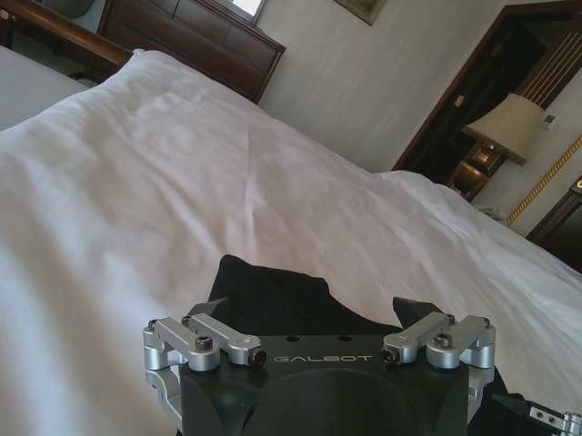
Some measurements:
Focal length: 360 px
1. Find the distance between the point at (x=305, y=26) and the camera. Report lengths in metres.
Roughly 2.917 metres from the viewpoint.
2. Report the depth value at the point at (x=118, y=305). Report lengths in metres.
It's roughly 0.260 metres from the lens.
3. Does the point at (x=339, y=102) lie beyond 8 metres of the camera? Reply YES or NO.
NO
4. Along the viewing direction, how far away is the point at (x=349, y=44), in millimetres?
That's 3029 millimetres.
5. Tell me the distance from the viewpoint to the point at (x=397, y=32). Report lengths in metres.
Roughly 3.047 metres from the viewpoint.
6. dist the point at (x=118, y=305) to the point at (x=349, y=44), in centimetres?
Best guess: 324.7 centimetres.
